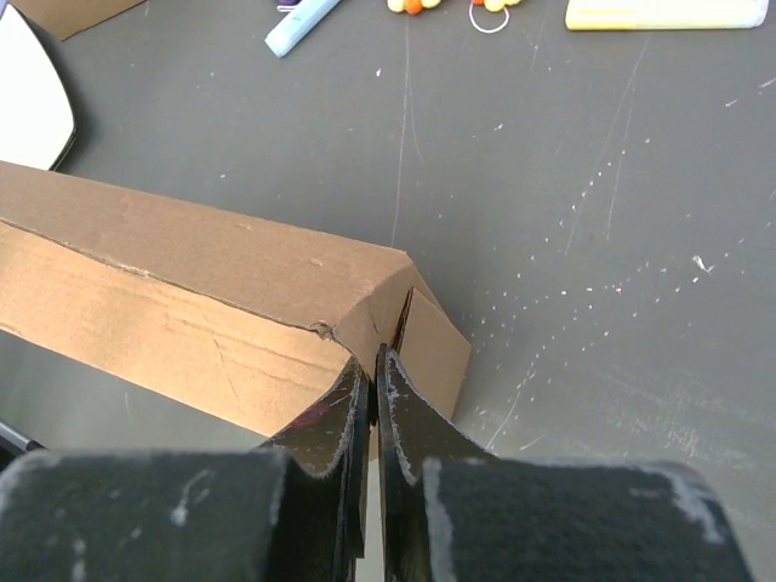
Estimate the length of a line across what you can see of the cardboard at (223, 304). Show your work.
True size ≈ 8.0 cm
Opposite edges: (200, 408), (244, 216)
Size in pixels = √((244 − 200)² + (408 − 216)²) = 197 px
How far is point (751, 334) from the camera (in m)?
0.275
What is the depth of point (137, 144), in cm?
45.7
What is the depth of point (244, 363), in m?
0.165
